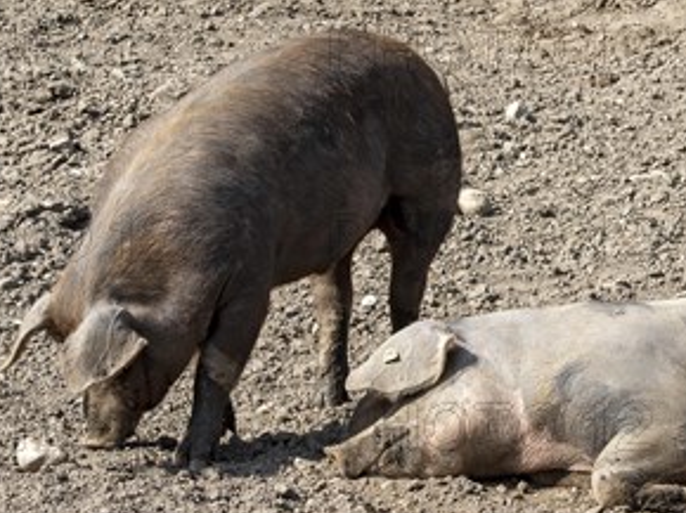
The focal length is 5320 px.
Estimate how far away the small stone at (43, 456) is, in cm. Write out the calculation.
Opposite edges: (13, 454), (66, 454)
Actual size ≈ 17.4 cm
Apparent size = 66 − 13 = 53 px
Depth = focal length × actual size ÷ apparent size = 5320 × 17.4 ÷ 53 = 1746.6 cm
